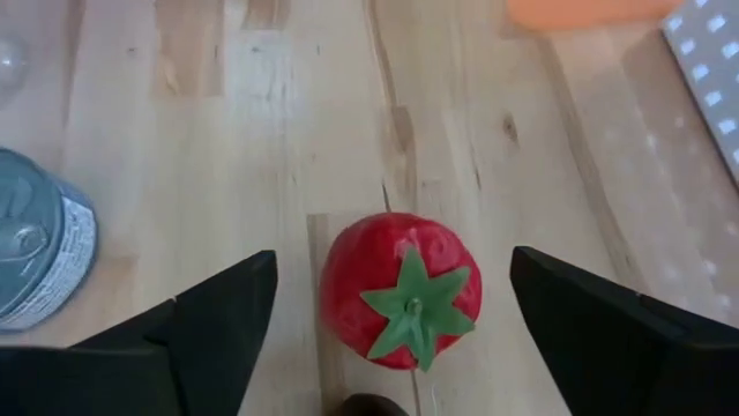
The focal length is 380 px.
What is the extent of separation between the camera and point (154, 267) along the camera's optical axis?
189 millimetres

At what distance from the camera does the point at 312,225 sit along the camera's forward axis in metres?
0.20

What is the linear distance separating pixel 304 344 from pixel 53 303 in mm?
116

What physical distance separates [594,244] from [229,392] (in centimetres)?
20.5

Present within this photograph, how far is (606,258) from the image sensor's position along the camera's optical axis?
0.21m

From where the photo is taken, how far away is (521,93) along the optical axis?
0.24 m

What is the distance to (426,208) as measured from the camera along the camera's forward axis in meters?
0.21

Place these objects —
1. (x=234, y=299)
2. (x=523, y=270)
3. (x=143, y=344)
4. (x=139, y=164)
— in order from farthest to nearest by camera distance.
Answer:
1. (x=139, y=164)
2. (x=523, y=270)
3. (x=234, y=299)
4. (x=143, y=344)

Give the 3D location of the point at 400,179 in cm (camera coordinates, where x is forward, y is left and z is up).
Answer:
(21.4, -1.8, 1.4)

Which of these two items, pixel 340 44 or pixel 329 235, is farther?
pixel 340 44

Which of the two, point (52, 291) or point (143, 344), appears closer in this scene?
point (143, 344)

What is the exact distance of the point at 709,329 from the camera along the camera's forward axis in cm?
6.1

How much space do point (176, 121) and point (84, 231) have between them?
76 mm

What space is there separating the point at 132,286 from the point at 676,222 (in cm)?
30.0

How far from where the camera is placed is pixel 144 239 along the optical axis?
193 millimetres

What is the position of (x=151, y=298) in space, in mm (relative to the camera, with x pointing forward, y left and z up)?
(184, 106, -47)

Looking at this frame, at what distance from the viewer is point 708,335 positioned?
60 mm

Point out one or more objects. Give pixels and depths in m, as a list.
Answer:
- red toy tomato [401,303]: 0.134 m
